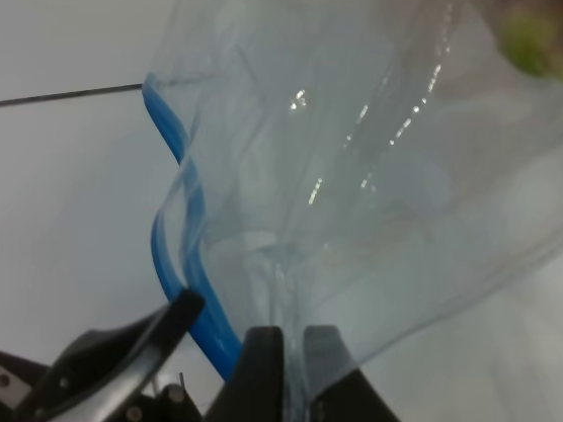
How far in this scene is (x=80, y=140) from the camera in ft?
1.885

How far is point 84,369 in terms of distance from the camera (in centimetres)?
10.4

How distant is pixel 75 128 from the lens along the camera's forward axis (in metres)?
0.578

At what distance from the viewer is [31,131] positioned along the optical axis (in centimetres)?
57.6

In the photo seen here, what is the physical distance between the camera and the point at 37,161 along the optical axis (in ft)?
1.864
